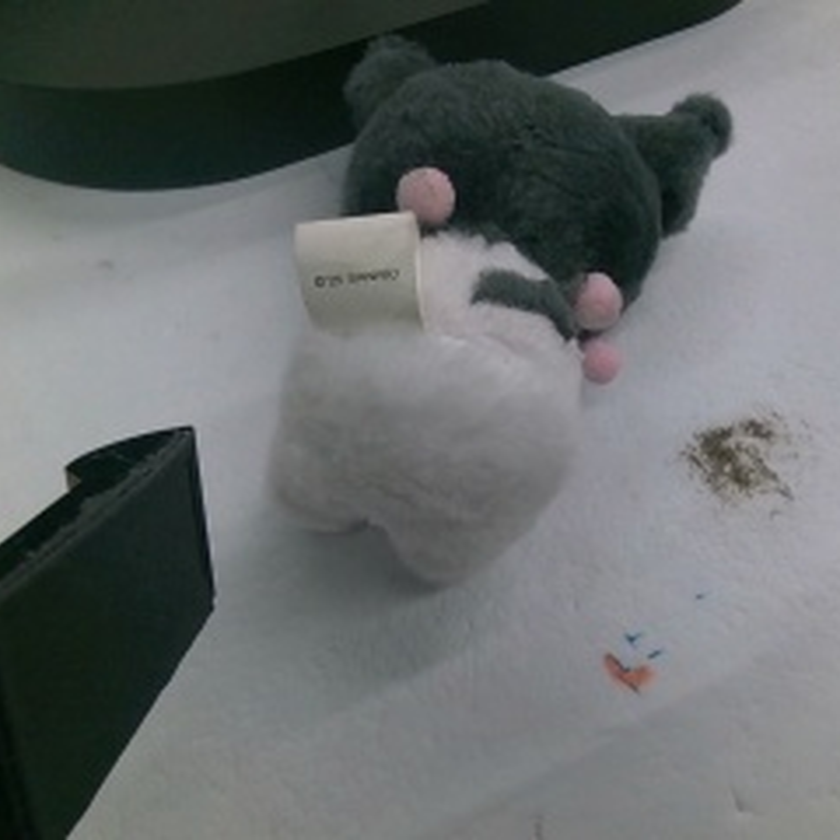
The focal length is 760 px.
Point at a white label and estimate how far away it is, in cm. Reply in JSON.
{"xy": [355, 253], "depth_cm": 10.6}
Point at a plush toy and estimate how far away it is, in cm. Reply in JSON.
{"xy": [428, 432], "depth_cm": 10.6}
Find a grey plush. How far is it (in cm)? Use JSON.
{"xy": [575, 180], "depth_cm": 13.5}
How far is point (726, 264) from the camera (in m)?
0.193
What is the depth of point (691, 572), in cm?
15.0
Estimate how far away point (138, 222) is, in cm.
19.0
